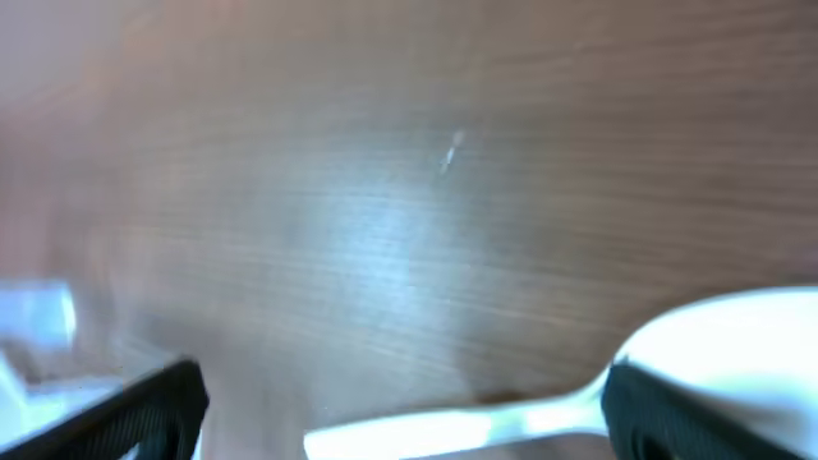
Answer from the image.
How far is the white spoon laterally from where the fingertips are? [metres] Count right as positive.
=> 0.067
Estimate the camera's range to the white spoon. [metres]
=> 0.084
